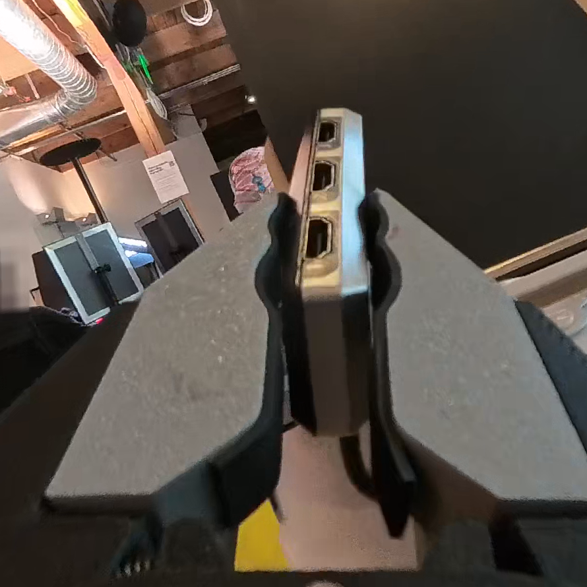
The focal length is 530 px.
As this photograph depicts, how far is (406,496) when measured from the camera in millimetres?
75

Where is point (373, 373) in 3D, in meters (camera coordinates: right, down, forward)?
(0.013, 0.012, 0.083)

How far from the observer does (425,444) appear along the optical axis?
0.232 ft

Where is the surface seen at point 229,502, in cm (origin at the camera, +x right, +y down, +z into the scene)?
(-0.8, 2.7, 7.5)

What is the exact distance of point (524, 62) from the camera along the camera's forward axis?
0.41 metres

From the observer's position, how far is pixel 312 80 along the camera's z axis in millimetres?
457

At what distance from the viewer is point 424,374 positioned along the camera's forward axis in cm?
8.0

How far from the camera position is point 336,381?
0.11m

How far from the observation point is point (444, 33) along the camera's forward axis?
445 millimetres

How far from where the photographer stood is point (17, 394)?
204.0cm

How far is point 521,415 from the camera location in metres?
0.07
